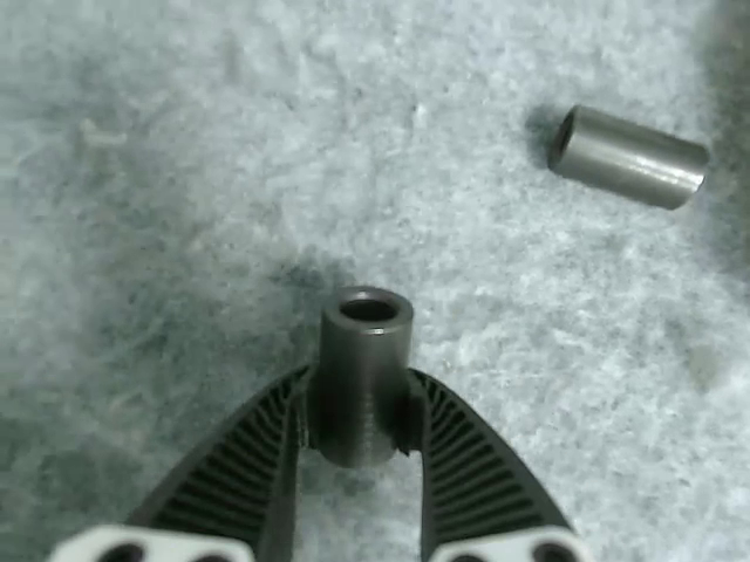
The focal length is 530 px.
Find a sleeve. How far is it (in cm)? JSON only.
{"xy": [366, 351], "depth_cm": 9.7}
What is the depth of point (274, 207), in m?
0.135
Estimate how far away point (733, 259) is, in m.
0.140
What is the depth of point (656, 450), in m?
0.127
